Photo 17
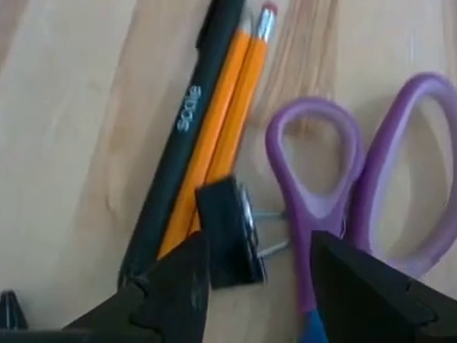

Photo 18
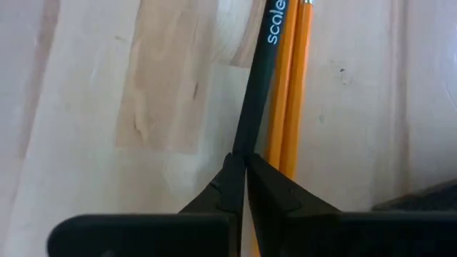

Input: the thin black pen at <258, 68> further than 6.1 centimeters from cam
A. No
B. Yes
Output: B.
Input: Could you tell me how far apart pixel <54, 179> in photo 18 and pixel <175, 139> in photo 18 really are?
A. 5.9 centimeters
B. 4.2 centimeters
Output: A.
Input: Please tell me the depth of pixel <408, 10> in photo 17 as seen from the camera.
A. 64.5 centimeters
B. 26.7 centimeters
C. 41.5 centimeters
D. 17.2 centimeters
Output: D.
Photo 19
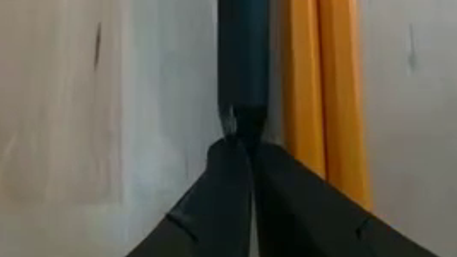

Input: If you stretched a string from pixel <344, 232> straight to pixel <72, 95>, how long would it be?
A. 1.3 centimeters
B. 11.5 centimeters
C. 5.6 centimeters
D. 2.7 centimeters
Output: C.
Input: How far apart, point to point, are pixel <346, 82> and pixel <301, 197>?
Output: 2.3 centimeters
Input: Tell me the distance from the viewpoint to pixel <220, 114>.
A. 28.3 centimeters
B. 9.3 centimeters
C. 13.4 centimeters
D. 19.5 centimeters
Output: B.
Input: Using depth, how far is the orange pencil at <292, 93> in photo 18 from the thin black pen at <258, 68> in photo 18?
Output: 1.9 centimeters
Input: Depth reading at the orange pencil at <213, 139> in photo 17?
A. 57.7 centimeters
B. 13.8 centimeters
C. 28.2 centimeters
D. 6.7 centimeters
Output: B.
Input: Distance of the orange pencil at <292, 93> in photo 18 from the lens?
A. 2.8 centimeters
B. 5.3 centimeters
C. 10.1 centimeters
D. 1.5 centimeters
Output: C.
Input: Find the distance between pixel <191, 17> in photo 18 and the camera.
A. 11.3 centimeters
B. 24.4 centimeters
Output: A.
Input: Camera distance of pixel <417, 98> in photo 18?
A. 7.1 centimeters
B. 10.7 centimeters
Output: B.
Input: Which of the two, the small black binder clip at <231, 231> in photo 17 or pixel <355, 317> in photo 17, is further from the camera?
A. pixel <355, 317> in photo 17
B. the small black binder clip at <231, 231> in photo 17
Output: B.
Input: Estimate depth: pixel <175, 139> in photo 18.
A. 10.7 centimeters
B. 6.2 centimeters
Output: A.
